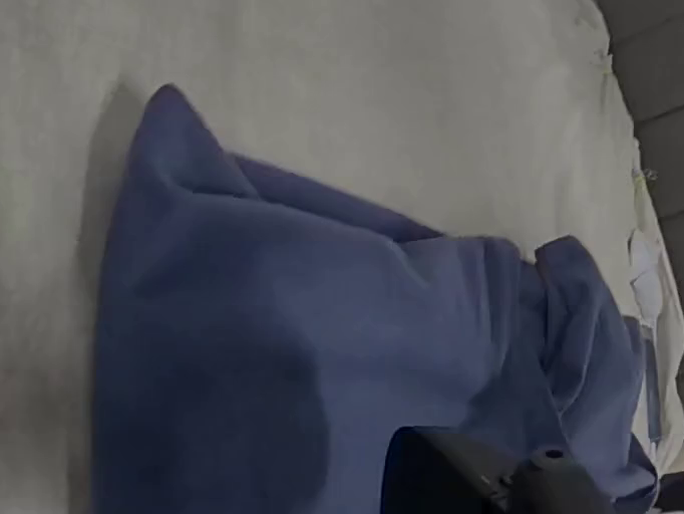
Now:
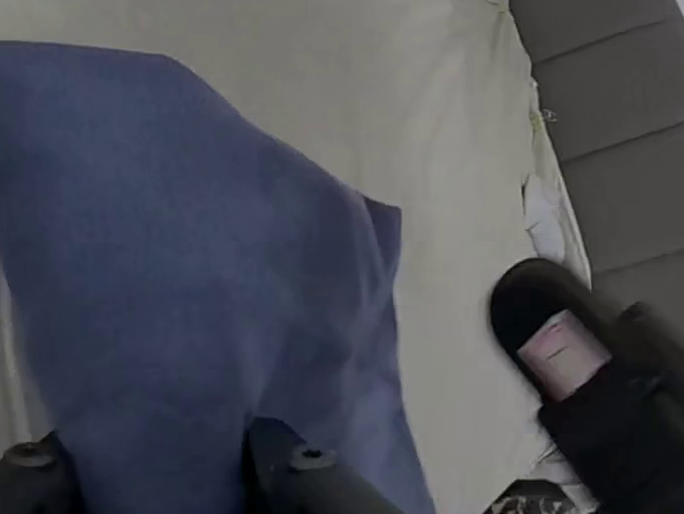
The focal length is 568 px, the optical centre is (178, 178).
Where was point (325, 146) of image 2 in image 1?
[496, 195]
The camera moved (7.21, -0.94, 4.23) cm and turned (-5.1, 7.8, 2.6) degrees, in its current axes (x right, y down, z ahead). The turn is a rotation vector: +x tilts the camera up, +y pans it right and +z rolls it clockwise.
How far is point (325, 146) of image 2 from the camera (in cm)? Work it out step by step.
Match in image 1: (496, 195)
Lens distortion: too large to triangulate
Estimated depth ≈ 29.3 cm
